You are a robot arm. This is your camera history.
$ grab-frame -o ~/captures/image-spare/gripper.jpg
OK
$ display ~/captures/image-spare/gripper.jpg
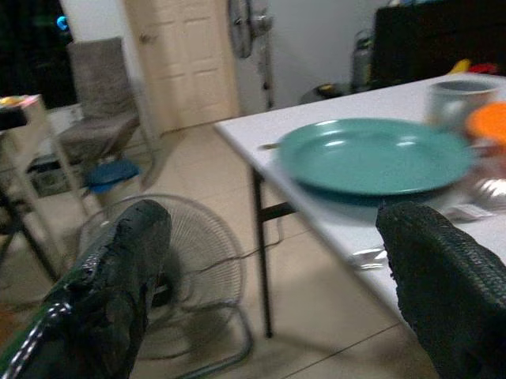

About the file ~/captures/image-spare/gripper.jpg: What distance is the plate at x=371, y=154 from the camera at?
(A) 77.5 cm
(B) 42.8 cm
B
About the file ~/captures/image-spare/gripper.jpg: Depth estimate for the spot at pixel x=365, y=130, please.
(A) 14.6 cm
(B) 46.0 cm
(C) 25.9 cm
B
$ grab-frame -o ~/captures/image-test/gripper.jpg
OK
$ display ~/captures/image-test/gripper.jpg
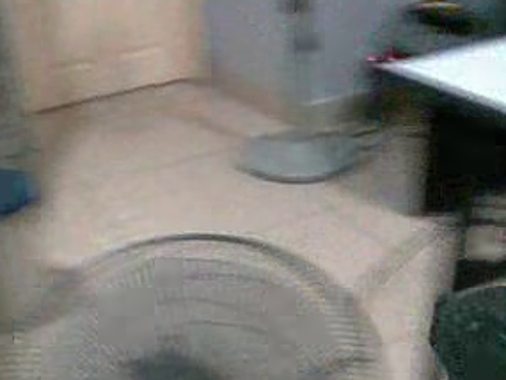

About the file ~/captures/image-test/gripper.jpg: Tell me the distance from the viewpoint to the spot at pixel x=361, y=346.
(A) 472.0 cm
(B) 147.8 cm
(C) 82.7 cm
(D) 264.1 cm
C
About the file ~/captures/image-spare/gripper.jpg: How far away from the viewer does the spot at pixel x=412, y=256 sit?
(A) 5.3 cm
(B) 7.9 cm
B
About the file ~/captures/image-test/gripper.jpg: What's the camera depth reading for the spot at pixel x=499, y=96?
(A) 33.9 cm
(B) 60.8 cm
B
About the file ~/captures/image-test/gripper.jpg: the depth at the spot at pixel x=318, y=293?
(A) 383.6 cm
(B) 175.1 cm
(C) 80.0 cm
C
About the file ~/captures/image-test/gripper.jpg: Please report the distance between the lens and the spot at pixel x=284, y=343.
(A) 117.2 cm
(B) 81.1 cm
B
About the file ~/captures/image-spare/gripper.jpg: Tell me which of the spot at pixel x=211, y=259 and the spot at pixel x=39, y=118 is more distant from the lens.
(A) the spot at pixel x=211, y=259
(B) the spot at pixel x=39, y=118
B
